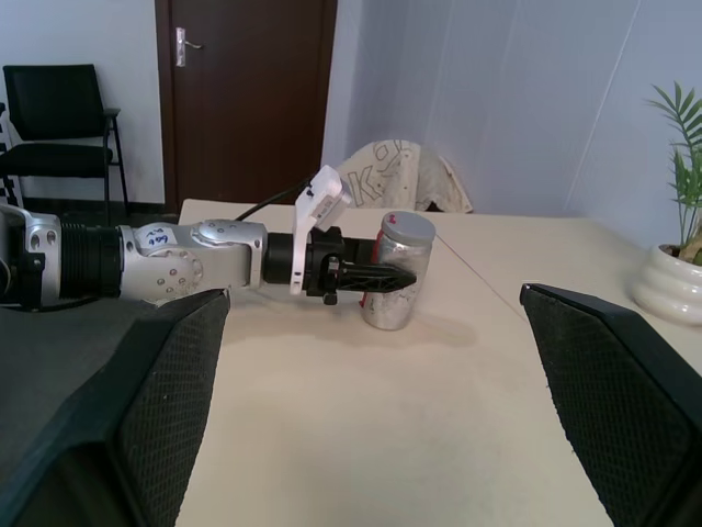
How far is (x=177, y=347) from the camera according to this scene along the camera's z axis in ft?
0.241

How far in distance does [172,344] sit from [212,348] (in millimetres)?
20

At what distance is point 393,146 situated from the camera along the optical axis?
1.526 meters

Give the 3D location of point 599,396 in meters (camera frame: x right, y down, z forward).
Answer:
(0.044, 0.024, 0.074)

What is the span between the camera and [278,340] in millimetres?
397

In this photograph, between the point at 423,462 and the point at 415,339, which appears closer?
the point at 423,462

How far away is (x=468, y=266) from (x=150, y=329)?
0.574 meters

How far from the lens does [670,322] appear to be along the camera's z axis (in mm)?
531

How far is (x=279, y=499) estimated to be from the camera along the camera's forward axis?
25.9 centimetres

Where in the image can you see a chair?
[54,122]

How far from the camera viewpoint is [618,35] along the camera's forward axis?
824 millimetres

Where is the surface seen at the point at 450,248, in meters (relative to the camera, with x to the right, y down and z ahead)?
(0.162, -0.019, 0.654)

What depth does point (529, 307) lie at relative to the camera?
102mm

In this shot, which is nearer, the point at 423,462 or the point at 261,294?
the point at 423,462

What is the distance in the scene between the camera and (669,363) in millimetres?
65

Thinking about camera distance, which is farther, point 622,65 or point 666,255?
point 622,65

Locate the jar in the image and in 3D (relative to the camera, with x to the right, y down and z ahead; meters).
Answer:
(391, 309), at (0.046, 0.046, 0.419)

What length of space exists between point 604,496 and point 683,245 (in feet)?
2.037

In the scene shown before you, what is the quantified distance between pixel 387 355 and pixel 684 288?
1.276ft
